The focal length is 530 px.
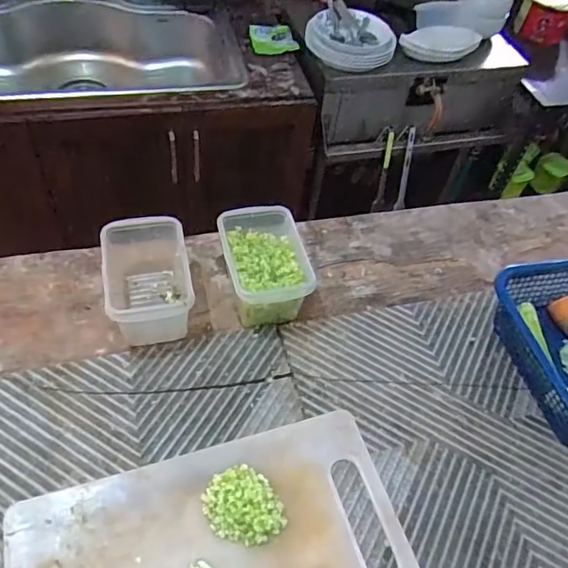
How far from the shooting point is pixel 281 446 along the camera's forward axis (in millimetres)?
620

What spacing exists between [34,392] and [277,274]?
33.6 cm

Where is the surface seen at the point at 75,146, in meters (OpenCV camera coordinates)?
(-0.489, -0.322, 1.240)

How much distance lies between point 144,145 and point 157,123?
0.219 ft

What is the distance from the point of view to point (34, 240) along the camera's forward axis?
1.349 meters

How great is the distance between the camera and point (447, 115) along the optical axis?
1.513 meters

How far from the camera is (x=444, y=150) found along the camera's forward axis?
160.6 cm

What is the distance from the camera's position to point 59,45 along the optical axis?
1.480 metres

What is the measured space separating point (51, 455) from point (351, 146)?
1.121 m

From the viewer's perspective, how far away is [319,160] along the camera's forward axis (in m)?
1.466

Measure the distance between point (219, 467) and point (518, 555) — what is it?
343mm

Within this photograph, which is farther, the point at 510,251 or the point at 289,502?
the point at 510,251

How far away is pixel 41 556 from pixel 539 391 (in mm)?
616

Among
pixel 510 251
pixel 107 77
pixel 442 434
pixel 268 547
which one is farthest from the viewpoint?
pixel 107 77

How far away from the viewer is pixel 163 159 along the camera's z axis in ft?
4.200

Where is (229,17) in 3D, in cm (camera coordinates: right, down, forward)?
(-14.7, -72.5, 143.6)

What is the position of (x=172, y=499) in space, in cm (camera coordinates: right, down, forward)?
(-12.1, 23.4, 57.5)

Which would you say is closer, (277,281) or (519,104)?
(277,281)

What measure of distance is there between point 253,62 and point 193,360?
91.4 centimetres

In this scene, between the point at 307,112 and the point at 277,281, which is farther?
the point at 307,112

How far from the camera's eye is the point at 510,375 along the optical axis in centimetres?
71.8

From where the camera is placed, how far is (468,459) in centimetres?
63.6

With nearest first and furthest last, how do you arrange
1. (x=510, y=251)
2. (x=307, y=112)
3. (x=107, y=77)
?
1. (x=510, y=251)
2. (x=307, y=112)
3. (x=107, y=77)
